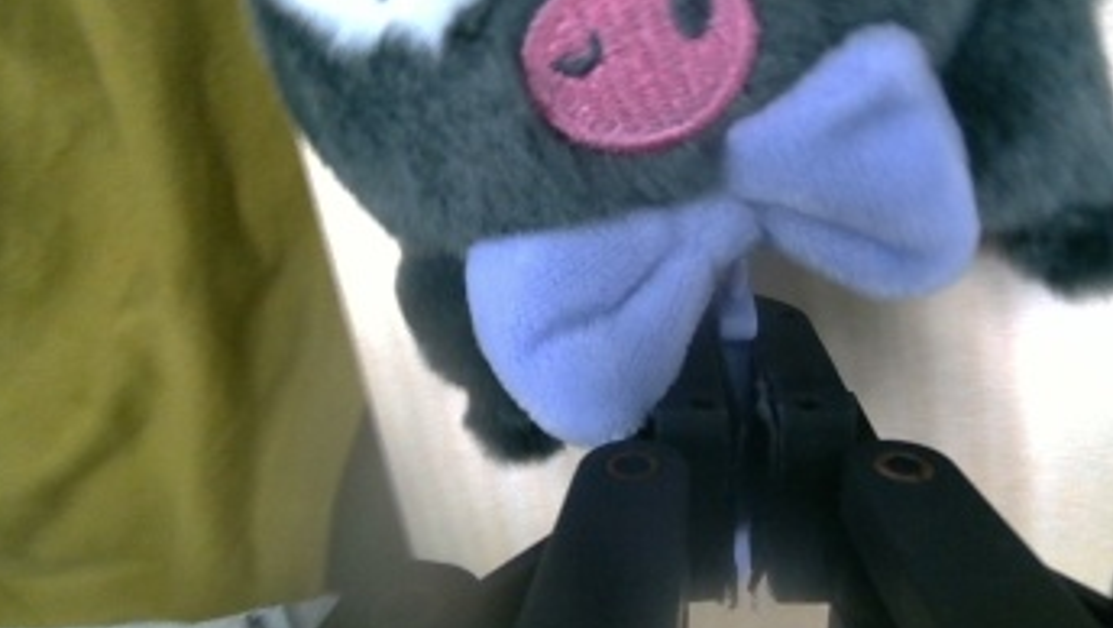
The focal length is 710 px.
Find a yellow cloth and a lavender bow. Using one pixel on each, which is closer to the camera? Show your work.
Yellow cloth: at (124, 247), depth ≈ 18.1 cm
Lavender bow: at (859, 166), depth ≈ 6.3 cm
Compare the depths: 6.3 < 18.1
Answer: lavender bow
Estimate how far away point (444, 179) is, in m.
0.063
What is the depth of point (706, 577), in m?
0.079
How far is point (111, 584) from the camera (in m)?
0.246
